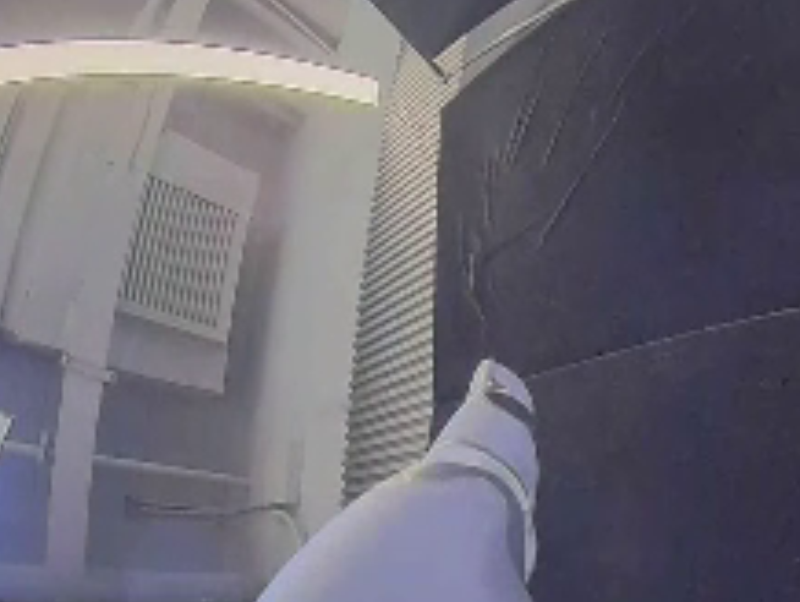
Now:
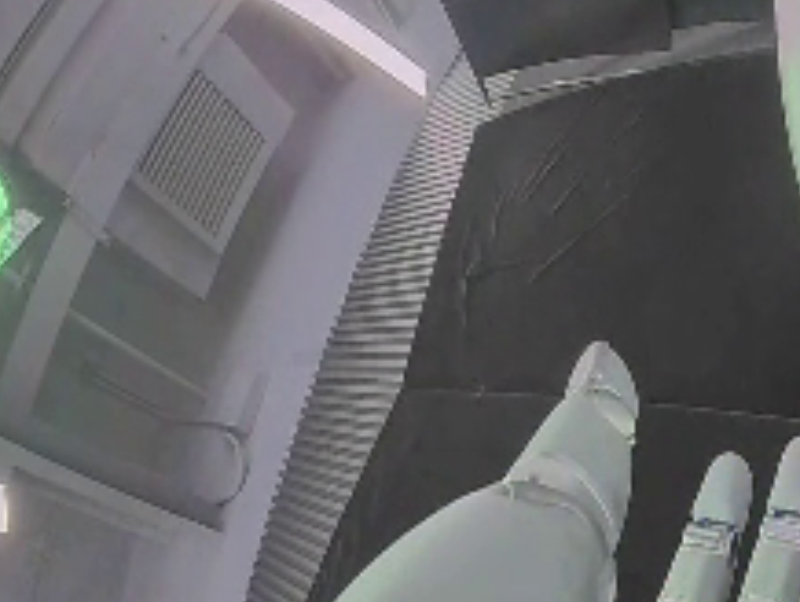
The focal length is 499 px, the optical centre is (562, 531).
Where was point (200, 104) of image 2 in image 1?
[164, 209]
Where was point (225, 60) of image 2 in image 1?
[176, 156]
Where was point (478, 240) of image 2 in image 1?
[474, 224]
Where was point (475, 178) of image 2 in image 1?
[453, 163]
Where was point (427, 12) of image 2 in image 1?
[359, 18]
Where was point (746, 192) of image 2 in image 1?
[745, 66]
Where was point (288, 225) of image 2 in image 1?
[282, 286]
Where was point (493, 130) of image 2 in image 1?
[459, 106]
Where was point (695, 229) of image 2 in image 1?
[700, 125]
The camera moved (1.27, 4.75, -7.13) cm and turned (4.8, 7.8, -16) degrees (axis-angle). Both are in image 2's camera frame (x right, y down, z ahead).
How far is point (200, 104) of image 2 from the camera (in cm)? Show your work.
Match in image 1: (164, 209)
Lens distortion: too large to triangulate
Depth by eye ≈ 142.1 cm
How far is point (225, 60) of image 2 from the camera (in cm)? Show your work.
Match in image 1: (176, 156)
Lens distortion: too large to triangulate
Depth by eye ≈ 145.2 cm
